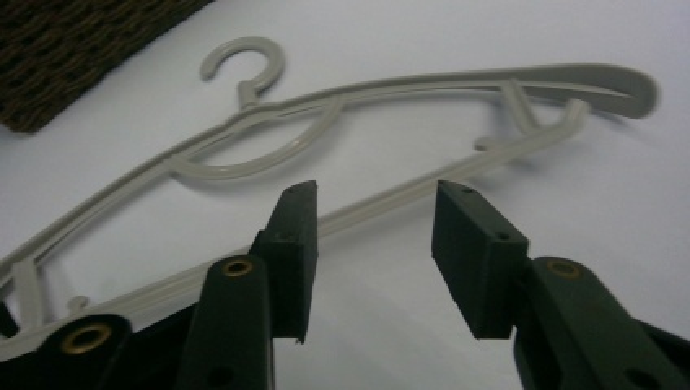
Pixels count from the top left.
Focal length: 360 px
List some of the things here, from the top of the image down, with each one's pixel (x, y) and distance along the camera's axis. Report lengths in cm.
1. brown woven basket: [52, 52], 24.8 cm
2. gray plastic hanger: [625, 91], 19.2 cm

